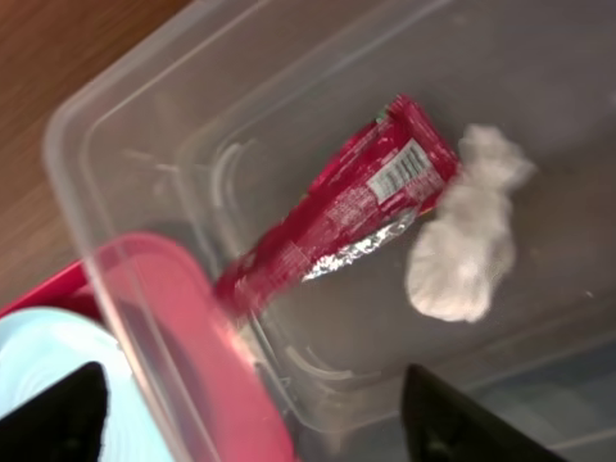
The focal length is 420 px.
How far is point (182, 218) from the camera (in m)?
0.250
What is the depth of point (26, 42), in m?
0.287
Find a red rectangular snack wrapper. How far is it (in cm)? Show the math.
Pixel: (384, 177)
Endpoints: (232, 311), (436, 133)
Apparent span = √((436 - 232)² + (311 - 133)²) = 271 px
Real span ≈ 12.9 cm
Distance from the camera = focal length · real span / apparent span = 420 · 12.9 / 271 = 20.0 cm
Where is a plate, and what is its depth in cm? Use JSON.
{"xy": [42, 340], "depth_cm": 28.0}
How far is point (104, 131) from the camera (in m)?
0.155
